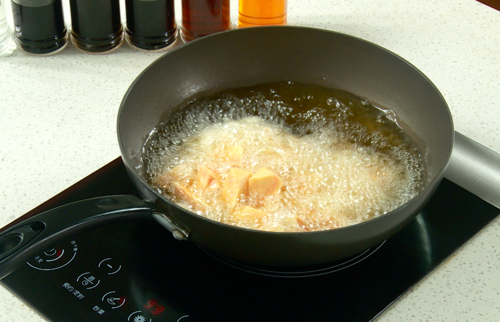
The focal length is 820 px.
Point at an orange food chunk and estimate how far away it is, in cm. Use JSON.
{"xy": [235, 185], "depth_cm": 65.1}
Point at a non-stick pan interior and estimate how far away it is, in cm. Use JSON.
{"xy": [284, 65], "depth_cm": 78.8}
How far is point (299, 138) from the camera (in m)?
0.73
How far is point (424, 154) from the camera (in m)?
0.71
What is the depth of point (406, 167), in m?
0.70
